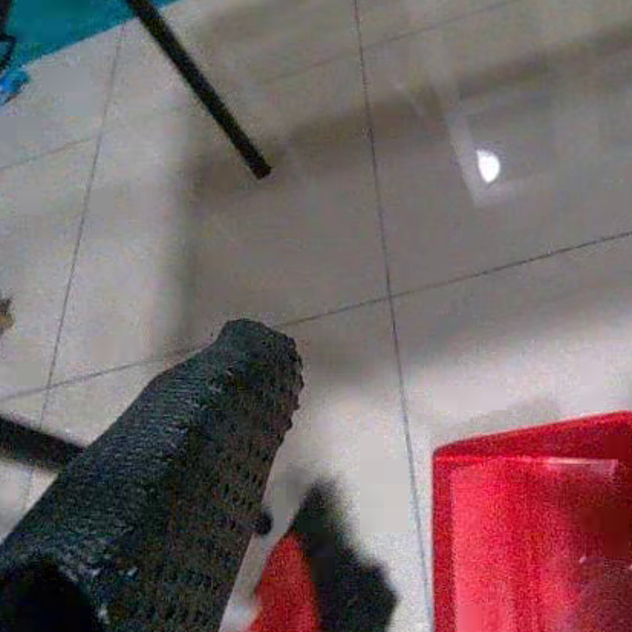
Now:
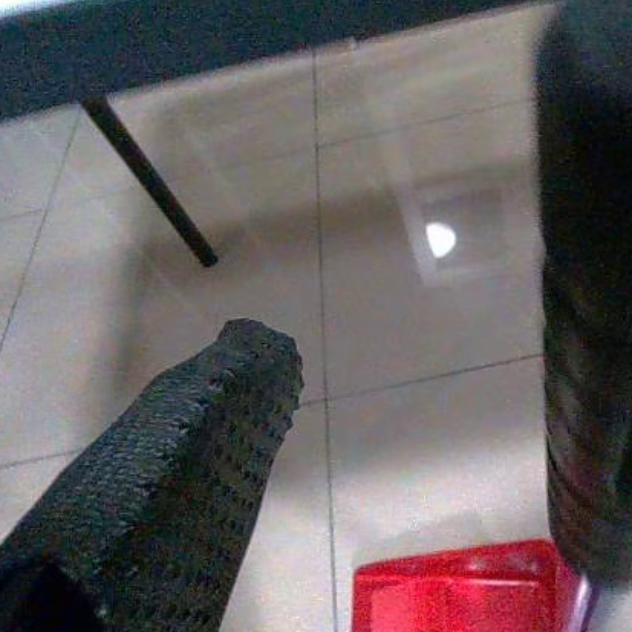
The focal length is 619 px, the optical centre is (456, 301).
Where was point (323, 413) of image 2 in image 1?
[388, 310]
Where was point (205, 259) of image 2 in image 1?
[259, 170]
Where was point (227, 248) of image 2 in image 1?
[277, 160]
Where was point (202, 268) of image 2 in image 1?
[256, 180]
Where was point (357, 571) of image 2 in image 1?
[435, 453]
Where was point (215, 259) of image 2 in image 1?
[268, 169]
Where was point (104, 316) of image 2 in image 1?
[166, 233]
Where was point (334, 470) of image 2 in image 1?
[404, 363]
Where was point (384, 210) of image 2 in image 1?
[434, 107]
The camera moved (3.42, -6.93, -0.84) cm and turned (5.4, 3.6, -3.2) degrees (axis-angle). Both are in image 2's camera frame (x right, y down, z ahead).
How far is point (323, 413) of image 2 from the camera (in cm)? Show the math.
In image 1: (388, 310)
Lens distortion: small
Corrected for the turn = (388, 310) rotated by (-5.4, -3.6, 3.2) degrees = (346, 364)
Disparity in y = 364 - 413 = -49 px
Pixels from centre = 364 - 301 = 63 px
Depth = (focal length * move down - pixels from centre * move ahead) / disparity = (619 * (-6.93) - 63 * (-0.84)) / (-49) = (-4289.67 - (-52.92)) / (-49) = -4236.75 / (-49) = 86.5 cm
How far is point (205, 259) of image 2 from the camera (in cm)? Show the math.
In image 1: (259, 170)
Lens distortion: small
Corrected for the turn = (259, 170) rotated by (-5.4, -3.6, 3.2) degrees = (225, 216)
Disparity in y = 216 - 259 = -43 px
Pixels from centre = 216 - 301 = -85 px
Depth = (focal length * move down - pixels from centre * move ahead) / disparity = (619 * (-6.93) - (-85) * (-0.84)) / (-43) = (-4289.67 - 71.4) / (-43) = -4361.07 / (-43) = 101.4 cm
